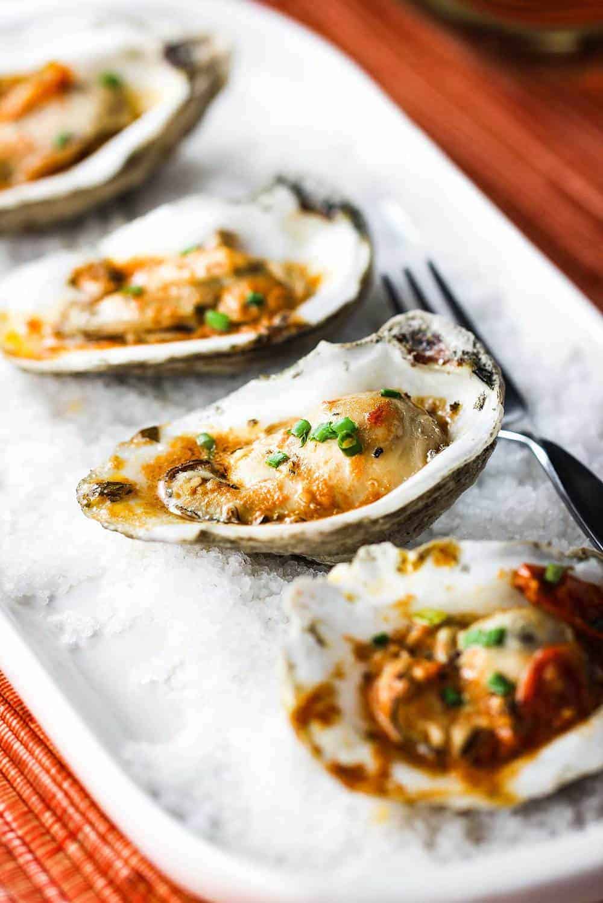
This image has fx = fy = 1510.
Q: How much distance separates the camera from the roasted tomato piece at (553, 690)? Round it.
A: 29 centimetres or so.
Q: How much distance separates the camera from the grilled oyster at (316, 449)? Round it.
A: 34 centimetres or so.
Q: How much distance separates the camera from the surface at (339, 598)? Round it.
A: 31 centimetres or so.
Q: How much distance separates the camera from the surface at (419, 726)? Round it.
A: 29 centimetres or so.
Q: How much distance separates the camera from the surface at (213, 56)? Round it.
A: 47 centimetres or so.
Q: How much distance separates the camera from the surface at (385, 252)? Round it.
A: 45 centimetres or so.
